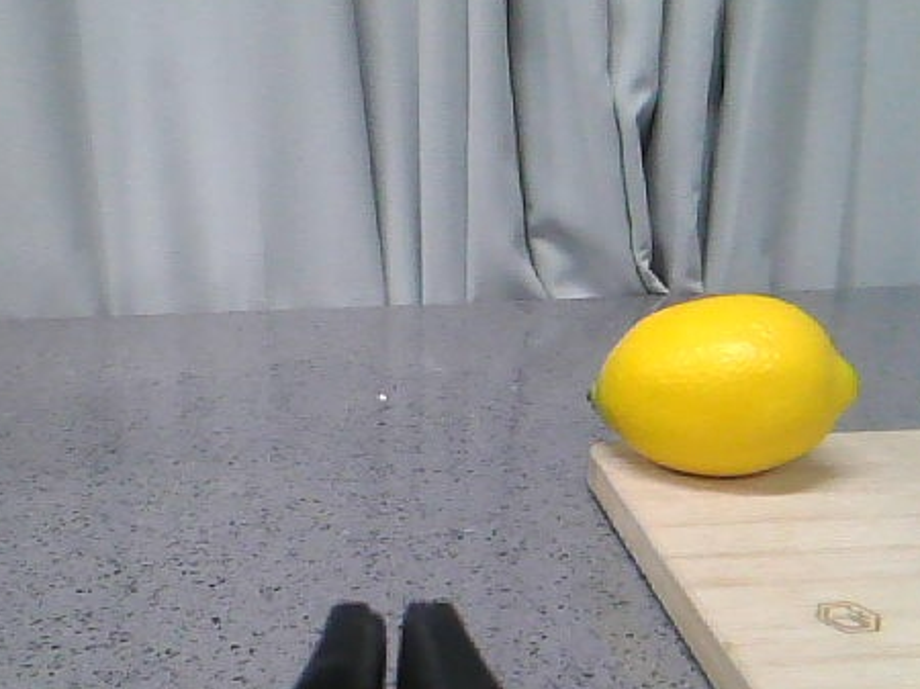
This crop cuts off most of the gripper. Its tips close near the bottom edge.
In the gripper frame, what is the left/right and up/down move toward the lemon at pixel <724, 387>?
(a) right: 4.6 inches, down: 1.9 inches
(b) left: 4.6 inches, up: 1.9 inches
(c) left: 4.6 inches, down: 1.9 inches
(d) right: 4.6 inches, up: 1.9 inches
a

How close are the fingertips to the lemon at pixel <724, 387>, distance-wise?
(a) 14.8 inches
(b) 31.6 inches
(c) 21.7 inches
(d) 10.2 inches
d

